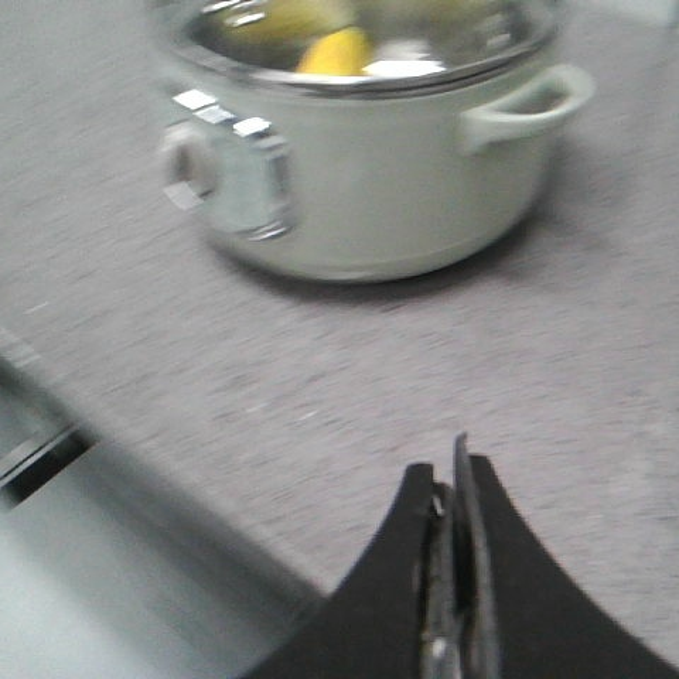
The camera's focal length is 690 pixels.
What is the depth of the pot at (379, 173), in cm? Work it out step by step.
Actual size ~ 21.6 cm
Opposite edges: (163, 140), (552, 140)
Size in pixels = 552 - 163 = 389 px
Distance = focal length * actual size / size in pixels = 690 * 21.6 / 389 = 38.3 cm
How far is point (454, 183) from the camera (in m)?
0.376
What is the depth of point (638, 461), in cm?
35.0
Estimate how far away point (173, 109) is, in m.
0.370
